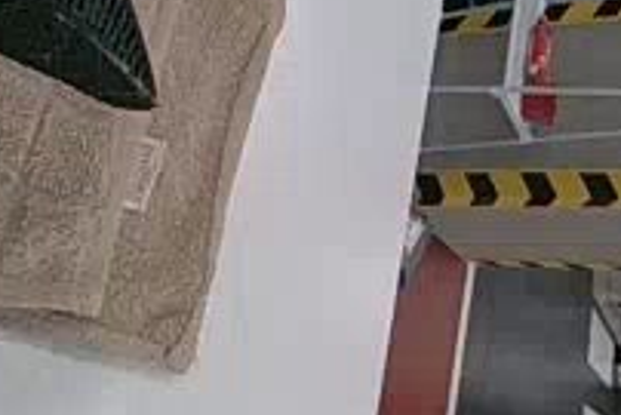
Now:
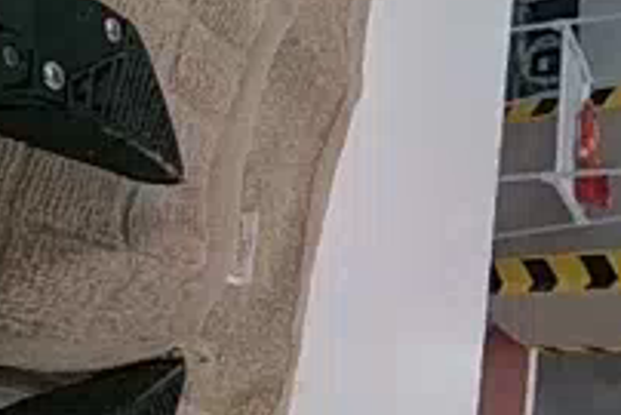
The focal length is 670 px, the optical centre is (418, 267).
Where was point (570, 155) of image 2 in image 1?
[519, 71]
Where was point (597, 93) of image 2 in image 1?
[553, 8]
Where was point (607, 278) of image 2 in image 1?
[546, 196]
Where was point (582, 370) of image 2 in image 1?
[518, 283]
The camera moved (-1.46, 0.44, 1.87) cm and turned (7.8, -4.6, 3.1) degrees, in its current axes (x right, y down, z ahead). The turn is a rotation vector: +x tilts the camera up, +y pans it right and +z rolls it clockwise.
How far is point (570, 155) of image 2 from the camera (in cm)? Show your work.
Match in image 1: (519, 71)
Lens distortion: small
Without the rotation = (519, 71) rotated by (-7.8, 4.6, -3.1) degrees = (563, 158)
Parallax in x = 563 - 570 = -7 px, too small to triangulate
Depth by eye ~ 193.1 cm
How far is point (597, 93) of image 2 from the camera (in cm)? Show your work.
Match in image 1: (553, 8)
Lens distortion: small
Without the rotation = (553, 8) rotated by (-7.8, 4.6, -3.1) degrees = (591, 96)
Parallax in x = 591 - 597 = -6 px, too small to triangulate
Depth by eye ~ 231.9 cm
